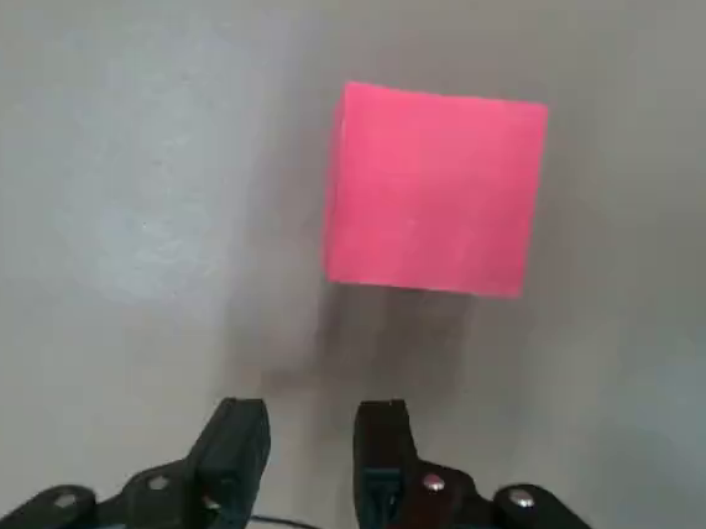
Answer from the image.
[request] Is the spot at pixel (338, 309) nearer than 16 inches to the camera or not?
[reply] yes
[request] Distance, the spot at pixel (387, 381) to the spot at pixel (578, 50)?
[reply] 6 inches
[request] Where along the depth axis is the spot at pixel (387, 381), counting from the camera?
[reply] 8 inches
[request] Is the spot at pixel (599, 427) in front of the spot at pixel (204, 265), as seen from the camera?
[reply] no
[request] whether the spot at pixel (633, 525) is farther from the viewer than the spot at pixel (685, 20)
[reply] yes
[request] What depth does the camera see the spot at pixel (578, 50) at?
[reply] 8 inches
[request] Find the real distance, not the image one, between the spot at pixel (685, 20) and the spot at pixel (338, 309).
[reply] 8 inches
